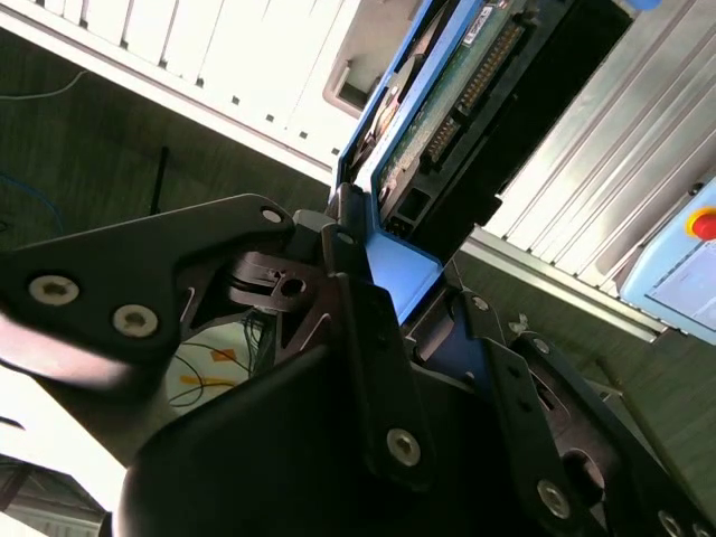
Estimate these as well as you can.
<question>Depth to the spot at (x=323, y=442), please.</question>
<answer>roughly 2.7 in</answer>
<question>Depth to the spot at (x=704, y=150), please.</question>
<answer>roughly 19.6 in</answer>
<question>Depth to the spot at (x=87, y=261), please.</question>
<answer>roughly 2.9 in</answer>
<question>Depth to the spot at (x=479, y=103), please.</question>
<answer>roughly 4.6 in</answer>
<question>Depth to the spot at (x=279, y=130), please.</question>
<answer>roughly 19.3 in</answer>
<question>Depth to the spot at (x=583, y=318), please.</question>
<answer>roughly 65.7 in</answer>
<question>How far is the spot at (x=533, y=330) from where the picture was taken?</question>
<answer>roughly 66.9 in</answer>
<question>Based on this photo, what's the distance between the spot at (x=704, y=150) and the spot at (x=479, y=103)?</question>
<answer>roughly 21.0 in</answer>
